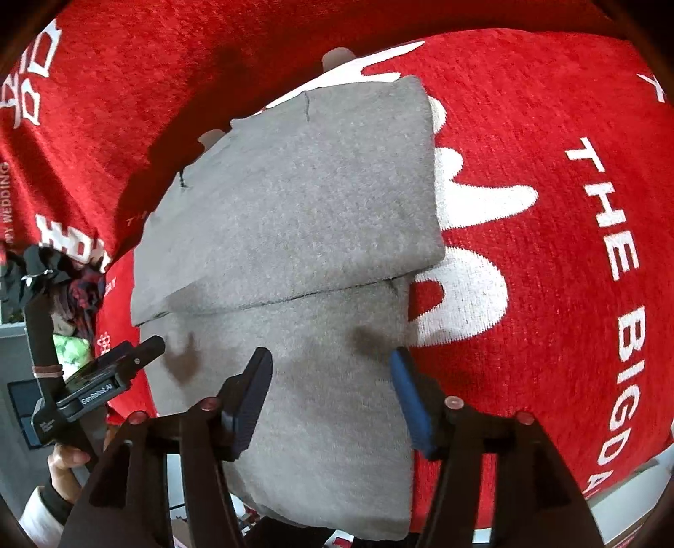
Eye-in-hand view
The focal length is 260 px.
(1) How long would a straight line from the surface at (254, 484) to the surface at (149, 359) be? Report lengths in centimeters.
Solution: 16.8 centimeters
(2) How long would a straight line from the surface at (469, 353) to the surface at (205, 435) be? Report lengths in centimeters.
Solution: 13.6 centimeters
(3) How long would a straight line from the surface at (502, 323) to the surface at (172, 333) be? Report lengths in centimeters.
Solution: 33.3 centimeters
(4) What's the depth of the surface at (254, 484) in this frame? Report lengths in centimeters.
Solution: 21.0 centimeters
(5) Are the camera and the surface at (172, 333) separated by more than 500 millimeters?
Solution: no
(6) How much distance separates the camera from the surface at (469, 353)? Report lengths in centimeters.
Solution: 13.2 centimeters
